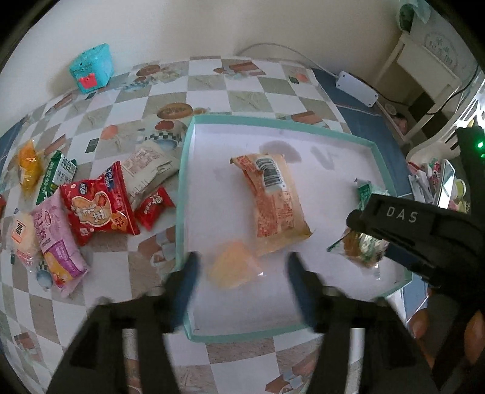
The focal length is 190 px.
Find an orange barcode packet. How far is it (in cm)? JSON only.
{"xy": [282, 225], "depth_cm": 15.8}
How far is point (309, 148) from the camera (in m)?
0.242
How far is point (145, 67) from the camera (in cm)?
27.2
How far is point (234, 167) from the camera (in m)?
0.209
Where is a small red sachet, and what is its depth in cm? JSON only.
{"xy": [148, 211], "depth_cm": 16.6}
